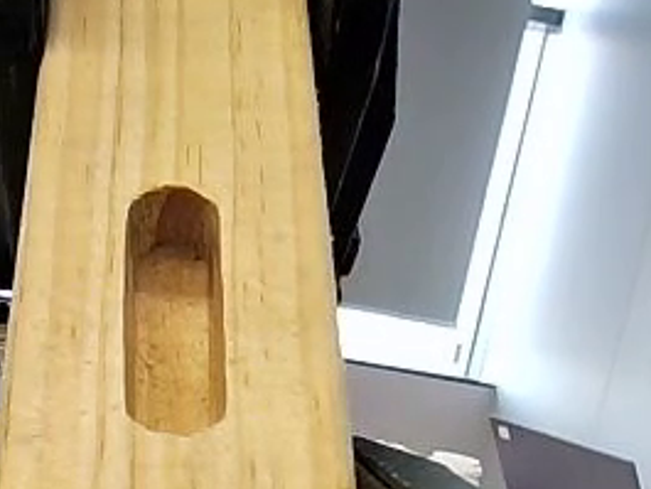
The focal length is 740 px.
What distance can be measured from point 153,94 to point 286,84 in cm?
2.0

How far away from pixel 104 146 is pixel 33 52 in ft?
0.085

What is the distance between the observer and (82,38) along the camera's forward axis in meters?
0.121

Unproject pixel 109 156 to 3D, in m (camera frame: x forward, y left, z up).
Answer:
(0.106, 0.030, 0.013)

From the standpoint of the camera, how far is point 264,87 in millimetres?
118

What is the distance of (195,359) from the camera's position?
89mm

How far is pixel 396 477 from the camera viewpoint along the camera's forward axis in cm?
7.8

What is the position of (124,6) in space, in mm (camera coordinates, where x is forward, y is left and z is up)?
(120, 31, 36)

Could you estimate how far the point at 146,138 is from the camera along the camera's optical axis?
109 mm

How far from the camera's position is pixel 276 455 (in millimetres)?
75

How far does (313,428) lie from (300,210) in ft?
0.120

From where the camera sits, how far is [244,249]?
98 millimetres

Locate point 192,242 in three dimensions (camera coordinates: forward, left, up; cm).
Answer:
(10.3, 1.8, 0.1)

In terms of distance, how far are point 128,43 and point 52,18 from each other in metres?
0.016

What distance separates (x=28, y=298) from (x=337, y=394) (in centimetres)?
3.9

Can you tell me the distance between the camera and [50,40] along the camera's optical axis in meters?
0.122

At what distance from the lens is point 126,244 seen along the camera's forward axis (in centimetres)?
9.4
